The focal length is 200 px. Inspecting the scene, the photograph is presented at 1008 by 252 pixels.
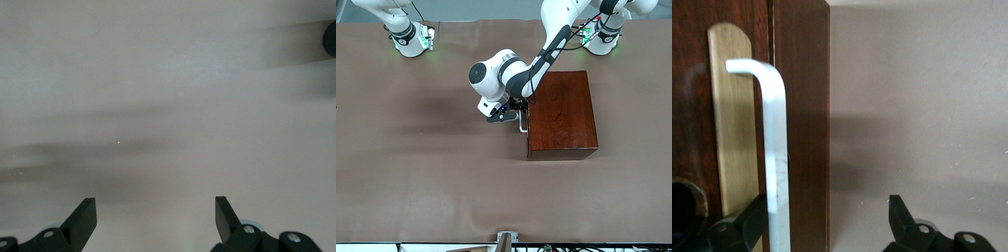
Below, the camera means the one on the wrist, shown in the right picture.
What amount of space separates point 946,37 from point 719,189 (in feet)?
0.790

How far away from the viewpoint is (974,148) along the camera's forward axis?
21.4cm

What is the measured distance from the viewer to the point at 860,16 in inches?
9.33

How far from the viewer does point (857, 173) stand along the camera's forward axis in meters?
0.265

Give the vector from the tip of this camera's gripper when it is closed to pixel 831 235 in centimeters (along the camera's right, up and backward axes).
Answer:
(-0.5, -9.2, -12.9)

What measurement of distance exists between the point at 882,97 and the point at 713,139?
0.180m

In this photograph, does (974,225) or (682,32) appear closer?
(682,32)

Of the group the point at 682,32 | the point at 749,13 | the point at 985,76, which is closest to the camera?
the point at 682,32

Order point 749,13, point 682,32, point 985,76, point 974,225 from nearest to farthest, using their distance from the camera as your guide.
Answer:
point 682,32 → point 749,13 → point 985,76 → point 974,225

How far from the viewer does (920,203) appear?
0.793 feet

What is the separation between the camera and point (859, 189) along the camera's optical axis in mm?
267

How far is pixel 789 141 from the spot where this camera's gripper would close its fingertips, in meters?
0.064

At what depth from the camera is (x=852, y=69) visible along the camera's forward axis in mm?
249

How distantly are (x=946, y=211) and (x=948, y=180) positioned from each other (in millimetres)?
37

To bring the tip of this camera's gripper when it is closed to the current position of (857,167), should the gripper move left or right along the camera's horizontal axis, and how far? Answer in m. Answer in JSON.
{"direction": "right", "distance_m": 0.031}

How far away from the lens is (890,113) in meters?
0.240

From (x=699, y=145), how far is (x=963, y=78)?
23.4cm

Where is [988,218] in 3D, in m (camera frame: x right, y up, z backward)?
(0.159, -0.098, -0.218)

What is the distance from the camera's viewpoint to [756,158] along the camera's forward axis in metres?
0.144

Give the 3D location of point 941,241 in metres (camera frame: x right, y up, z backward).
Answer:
(0.051, -0.057, -0.101)

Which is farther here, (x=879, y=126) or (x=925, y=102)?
(x=879, y=126)

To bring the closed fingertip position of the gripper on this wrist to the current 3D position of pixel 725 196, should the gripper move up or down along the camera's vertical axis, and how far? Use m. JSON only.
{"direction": "up", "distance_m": 0.021}

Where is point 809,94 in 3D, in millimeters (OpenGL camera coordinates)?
(-33, 35, -211)

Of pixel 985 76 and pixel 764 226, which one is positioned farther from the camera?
pixel 985 76

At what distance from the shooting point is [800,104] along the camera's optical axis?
0.194 m

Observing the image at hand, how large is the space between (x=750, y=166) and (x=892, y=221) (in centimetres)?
10.3

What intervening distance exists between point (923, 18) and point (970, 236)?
207 mm
